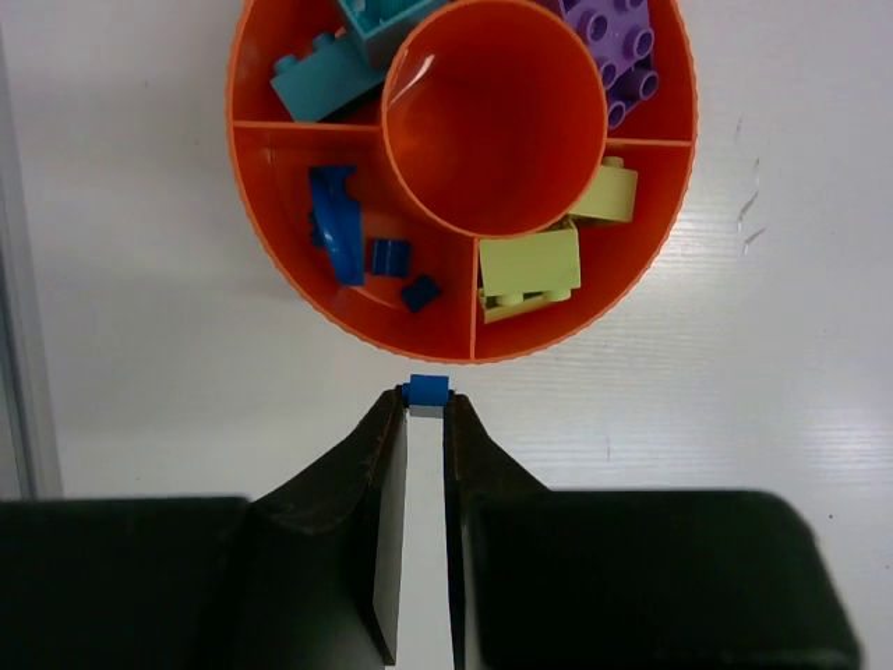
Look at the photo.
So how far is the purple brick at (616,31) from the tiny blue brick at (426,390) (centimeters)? 12.6 cm
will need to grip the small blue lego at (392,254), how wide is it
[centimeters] 1.5 cm
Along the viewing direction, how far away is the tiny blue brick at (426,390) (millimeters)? 137 mm
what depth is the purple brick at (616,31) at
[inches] 6.6 in
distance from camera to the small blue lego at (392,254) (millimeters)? 233 mm
